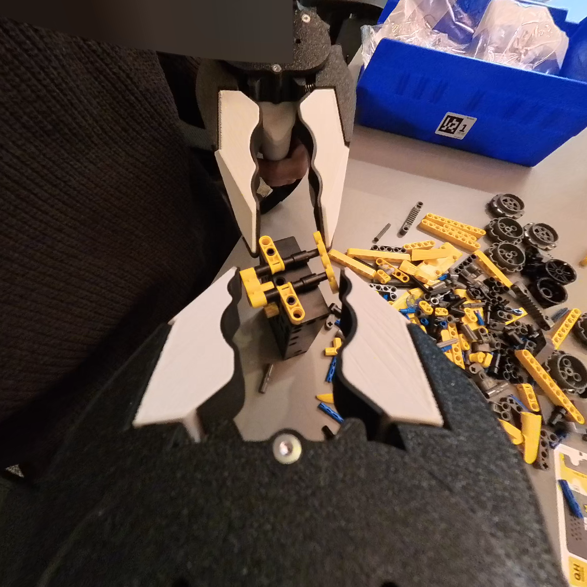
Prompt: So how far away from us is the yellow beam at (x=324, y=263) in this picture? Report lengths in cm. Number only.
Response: 14.3

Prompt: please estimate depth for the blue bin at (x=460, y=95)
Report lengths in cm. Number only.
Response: 30.8

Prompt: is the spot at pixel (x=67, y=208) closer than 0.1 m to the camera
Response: no

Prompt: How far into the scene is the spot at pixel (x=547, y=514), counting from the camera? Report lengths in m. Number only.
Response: 0.192

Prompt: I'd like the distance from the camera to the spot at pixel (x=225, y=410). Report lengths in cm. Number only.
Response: 6.9

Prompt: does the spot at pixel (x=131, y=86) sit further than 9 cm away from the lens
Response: yes

